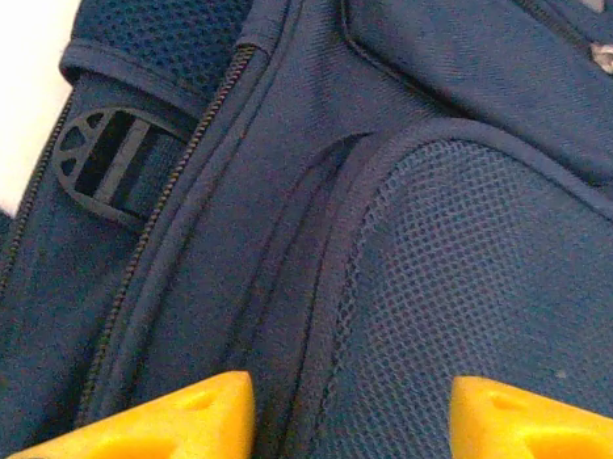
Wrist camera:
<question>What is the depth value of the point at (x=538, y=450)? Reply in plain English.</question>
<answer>The range from the camera to the point at (x=538, y=450) is 69mm.</answer>
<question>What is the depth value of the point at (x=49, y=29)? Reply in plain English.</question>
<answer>The range from the camera to the point at (x=49, y=29) is 187mm.</answer>
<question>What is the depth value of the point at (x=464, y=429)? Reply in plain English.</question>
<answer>The range from the camera to the point at (x=464, y=429) is 85mm.</answer>
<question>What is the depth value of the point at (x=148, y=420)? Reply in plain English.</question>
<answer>The range from the camera to the point at (x=148, y=420) is 78mm.</answer>
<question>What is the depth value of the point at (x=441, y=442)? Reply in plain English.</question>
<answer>The range from the camera to the point at (x=441, y=442) is 107mm.</answer>
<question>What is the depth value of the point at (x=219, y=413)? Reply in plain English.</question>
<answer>The range from the camera to the point at (x=219, y=413) is 79mm.</answer>
